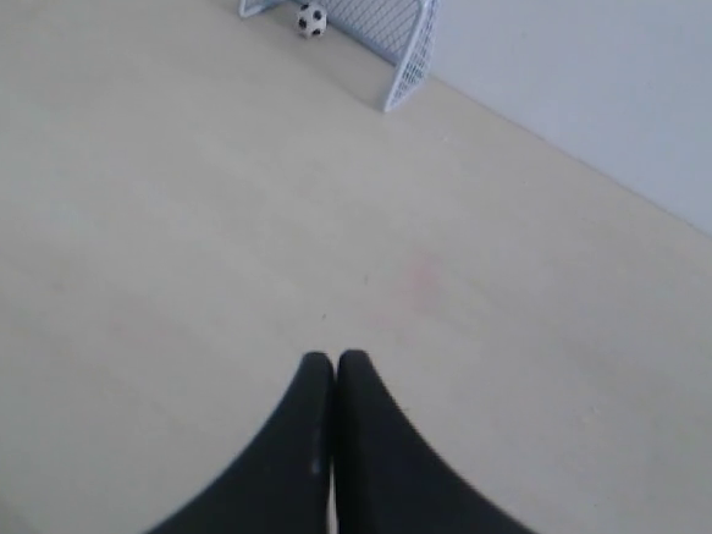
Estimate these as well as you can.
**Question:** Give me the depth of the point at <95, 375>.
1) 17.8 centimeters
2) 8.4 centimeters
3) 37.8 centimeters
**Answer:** 3

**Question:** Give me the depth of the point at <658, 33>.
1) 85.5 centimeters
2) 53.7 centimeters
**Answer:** 2

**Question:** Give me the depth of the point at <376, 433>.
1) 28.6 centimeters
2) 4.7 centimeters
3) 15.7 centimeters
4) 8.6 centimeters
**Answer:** 4

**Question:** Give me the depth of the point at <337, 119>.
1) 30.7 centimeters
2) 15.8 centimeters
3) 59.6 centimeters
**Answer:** 3

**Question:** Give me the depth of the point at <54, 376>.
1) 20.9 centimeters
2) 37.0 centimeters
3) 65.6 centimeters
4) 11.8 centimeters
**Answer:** 2

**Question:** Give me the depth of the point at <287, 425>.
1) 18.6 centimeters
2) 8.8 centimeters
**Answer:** 2

